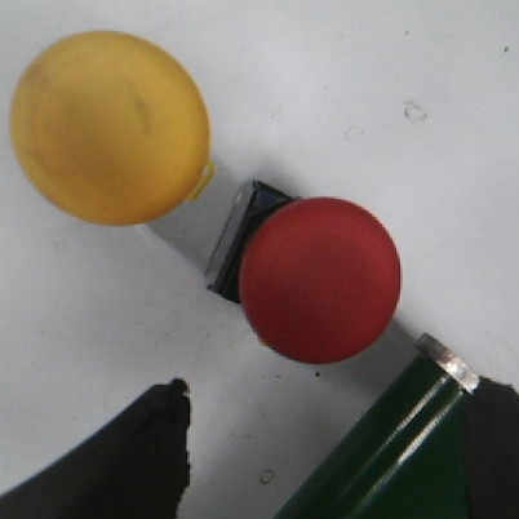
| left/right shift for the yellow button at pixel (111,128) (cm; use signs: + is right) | -4.3 |
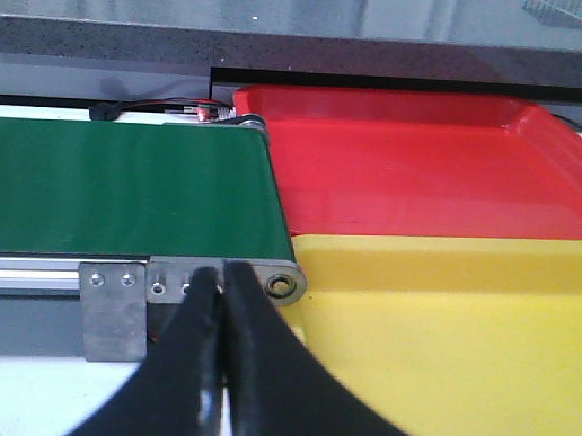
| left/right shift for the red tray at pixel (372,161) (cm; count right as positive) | 14.7 |
